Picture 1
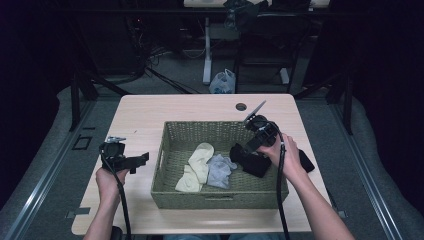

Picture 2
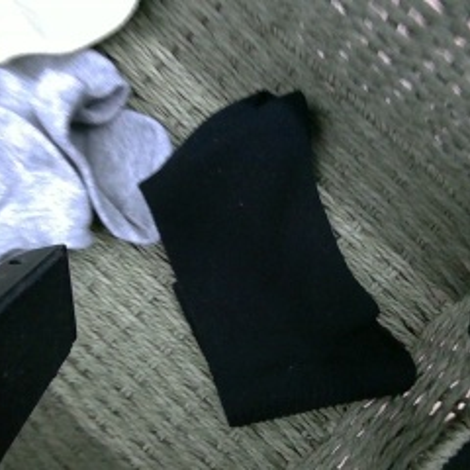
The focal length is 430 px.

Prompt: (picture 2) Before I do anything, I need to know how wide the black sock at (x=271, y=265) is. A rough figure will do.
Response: 3 inches

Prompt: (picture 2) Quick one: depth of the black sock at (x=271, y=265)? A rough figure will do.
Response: 8 inches

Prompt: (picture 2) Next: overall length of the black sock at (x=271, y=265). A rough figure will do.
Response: 5 inches

